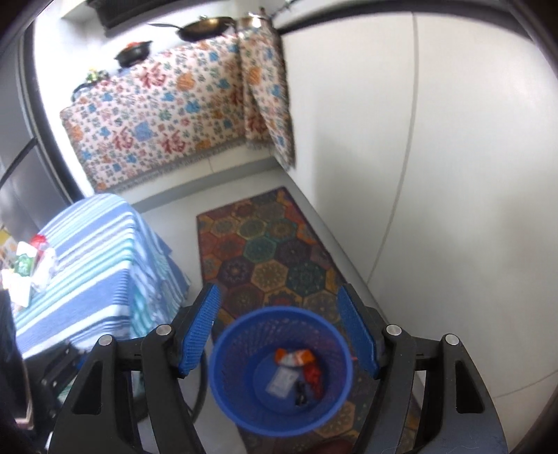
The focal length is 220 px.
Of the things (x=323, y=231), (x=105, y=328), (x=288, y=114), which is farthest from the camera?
(x=323, y=231)

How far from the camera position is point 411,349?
0.058 meters

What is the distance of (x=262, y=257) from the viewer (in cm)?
80.2

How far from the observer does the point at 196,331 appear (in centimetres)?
8.0

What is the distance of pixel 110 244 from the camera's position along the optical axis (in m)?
0.276

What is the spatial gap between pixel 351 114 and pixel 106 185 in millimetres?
1174

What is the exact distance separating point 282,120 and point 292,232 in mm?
444

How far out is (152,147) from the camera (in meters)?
0.860

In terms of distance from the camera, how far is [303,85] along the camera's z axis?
513 mm

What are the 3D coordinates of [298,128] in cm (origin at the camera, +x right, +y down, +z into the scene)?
(7.5, -35.9, 68.1)

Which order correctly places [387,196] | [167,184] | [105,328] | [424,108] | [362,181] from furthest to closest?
[167,184]
[362,181]
[387,196]
[424,108]
[105,328]

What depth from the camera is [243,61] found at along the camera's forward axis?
2.307 ft

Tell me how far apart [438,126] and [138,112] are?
106.7cm

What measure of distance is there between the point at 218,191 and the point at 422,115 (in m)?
1.063

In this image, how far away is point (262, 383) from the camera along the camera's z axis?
1.527ft

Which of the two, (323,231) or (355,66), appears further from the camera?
(323,231)

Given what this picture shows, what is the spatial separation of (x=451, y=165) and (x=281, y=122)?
637mm

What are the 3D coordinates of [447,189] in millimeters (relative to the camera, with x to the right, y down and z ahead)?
(239, -59, 224)

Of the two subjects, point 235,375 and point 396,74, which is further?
point 235,375

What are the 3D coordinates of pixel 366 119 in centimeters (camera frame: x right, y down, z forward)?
(17.1, -21.3, 34.4)

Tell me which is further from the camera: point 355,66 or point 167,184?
point 167,184

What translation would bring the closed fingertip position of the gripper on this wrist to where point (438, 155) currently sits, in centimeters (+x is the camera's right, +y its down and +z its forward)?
(22.3, -14.2, 9.1)

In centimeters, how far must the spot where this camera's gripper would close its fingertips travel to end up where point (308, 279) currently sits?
61.1

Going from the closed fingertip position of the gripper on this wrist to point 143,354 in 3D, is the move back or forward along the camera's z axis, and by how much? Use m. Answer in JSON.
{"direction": "back", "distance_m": 0.073}

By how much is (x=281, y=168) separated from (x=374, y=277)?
0.900 metres

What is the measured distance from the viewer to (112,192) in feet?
2.990

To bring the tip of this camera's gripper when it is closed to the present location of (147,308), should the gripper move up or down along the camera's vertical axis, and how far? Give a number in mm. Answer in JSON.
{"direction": "down", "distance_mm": 98}
